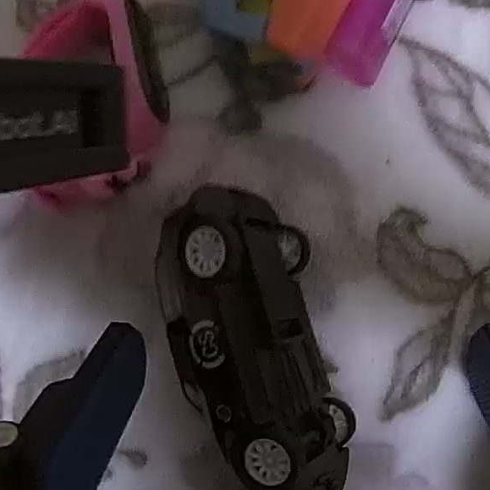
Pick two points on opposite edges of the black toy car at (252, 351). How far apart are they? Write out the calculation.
True span ~ 3.1 cm
Endpoints: (178, 371), (314, 336)
Span in the image = sqrt((314 - 178)**2 + (371 - 336)**2) = 140 px
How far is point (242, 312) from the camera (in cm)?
10.1
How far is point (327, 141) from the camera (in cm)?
13.9
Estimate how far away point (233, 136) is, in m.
0.142
